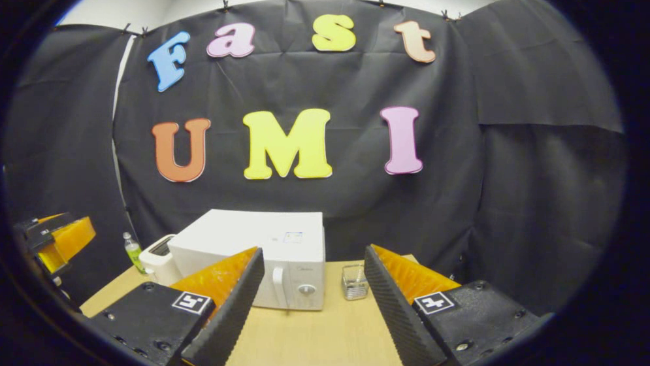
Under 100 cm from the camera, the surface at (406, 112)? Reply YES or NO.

YES.

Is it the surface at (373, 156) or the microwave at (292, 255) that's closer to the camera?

microwave at (292, 255)

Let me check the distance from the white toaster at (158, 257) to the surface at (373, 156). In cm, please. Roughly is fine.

88

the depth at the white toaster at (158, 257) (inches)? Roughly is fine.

17

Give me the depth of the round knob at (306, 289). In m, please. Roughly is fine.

0.45

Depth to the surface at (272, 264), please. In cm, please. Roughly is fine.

43

